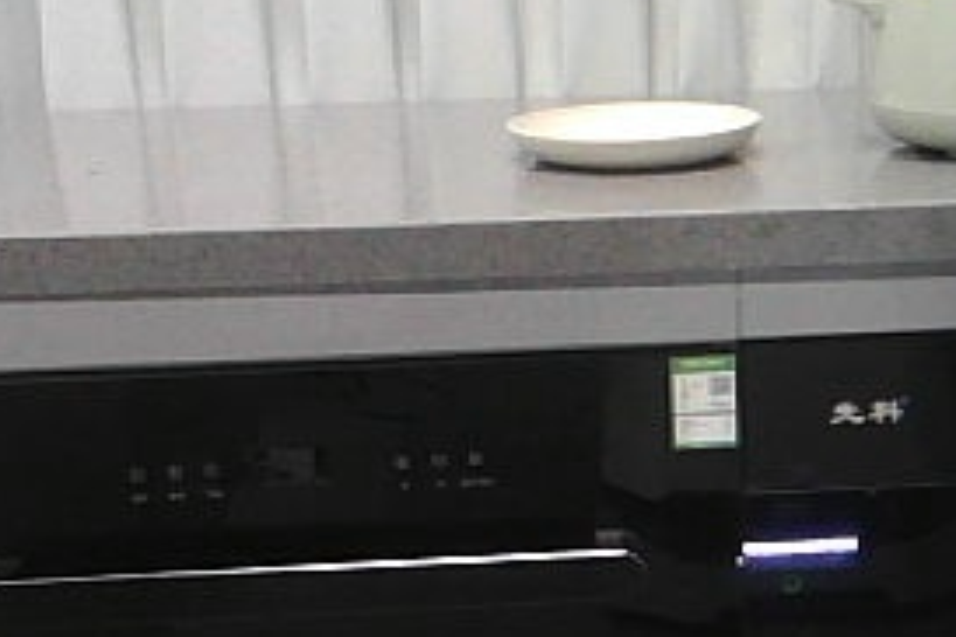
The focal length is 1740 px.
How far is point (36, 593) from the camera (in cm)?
115.6
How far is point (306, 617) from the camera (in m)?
1.19
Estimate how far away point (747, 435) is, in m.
1.18
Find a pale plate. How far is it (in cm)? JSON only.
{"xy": [681, 145], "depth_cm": 125.4}
